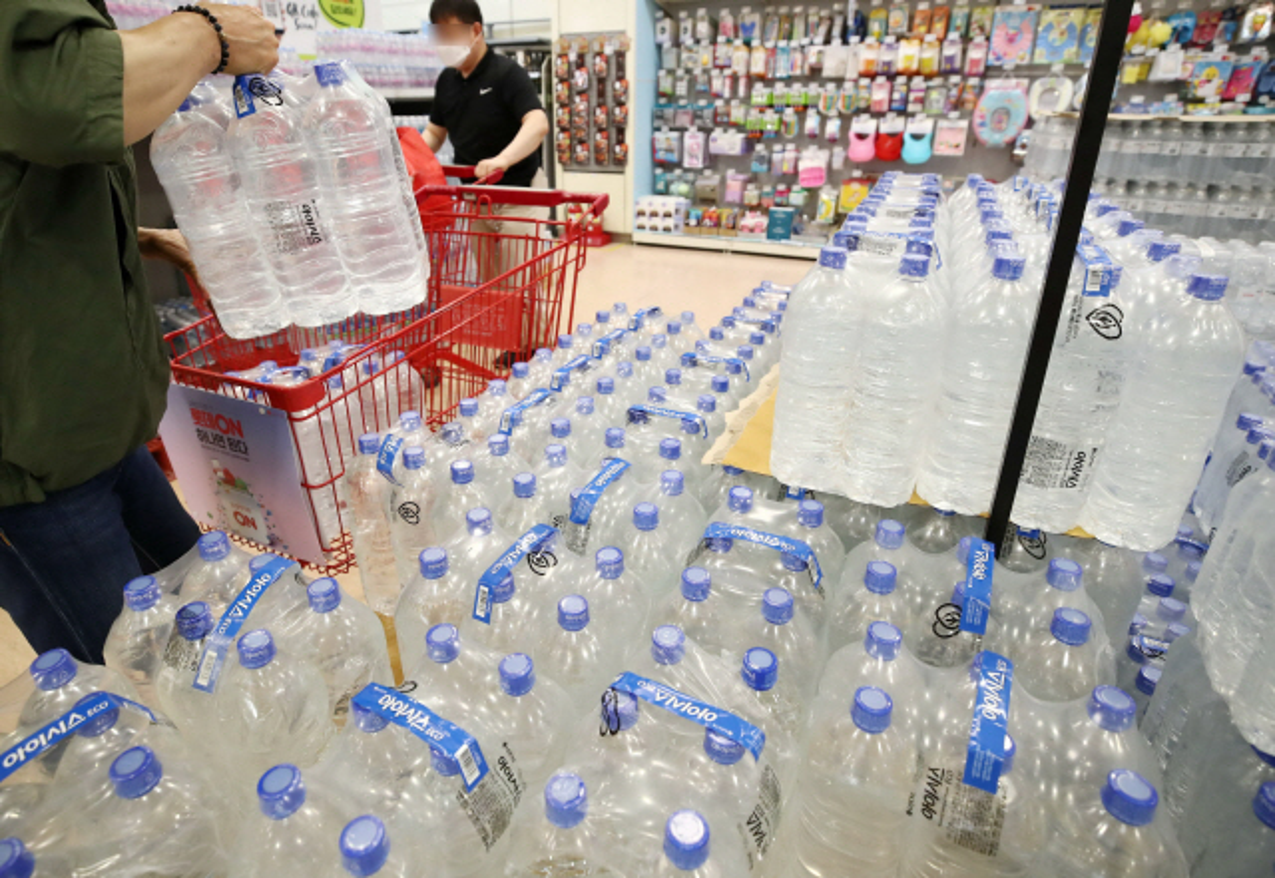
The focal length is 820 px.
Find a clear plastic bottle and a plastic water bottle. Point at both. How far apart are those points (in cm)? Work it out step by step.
Clear plastic bottle: at (1166, 419), depth ≈ 89.1 cm
Plastic water bottle: at (1072, 409), depth ≈ 86.7 cm
Difference in the image plane ≈ 11.4 cm
Depth difference = 89.1 − 86.7 = 2.4 cm
Distance = √(difference in the image plane² + depth difference²) = √(11.4² + 2.4²) = 11.6 cm
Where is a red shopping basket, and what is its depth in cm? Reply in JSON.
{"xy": [409, 341], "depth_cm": 140.5}
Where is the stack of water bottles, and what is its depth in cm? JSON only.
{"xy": [963, 361], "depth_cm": 92.7}
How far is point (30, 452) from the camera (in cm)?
79.5
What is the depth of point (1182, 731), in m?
0.821
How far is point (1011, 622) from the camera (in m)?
0.884
